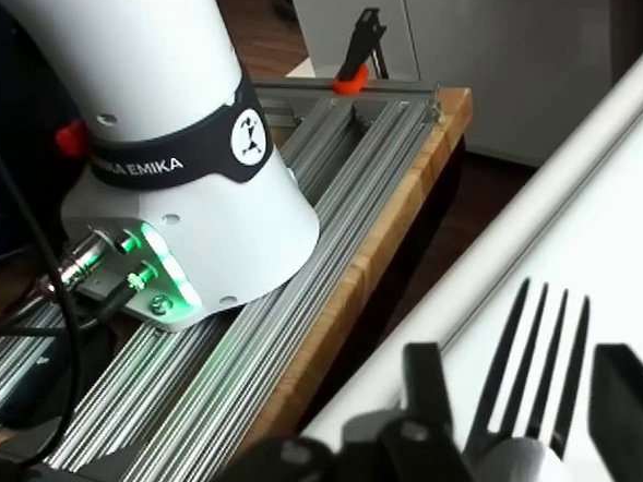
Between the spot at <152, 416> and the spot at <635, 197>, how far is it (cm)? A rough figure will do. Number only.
35
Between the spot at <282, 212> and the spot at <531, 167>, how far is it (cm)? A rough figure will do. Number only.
159
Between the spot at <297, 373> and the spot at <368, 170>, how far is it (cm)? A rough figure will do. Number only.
20
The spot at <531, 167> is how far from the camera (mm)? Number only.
2070
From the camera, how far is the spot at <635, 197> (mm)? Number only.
505
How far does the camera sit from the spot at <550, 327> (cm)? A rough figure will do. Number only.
45
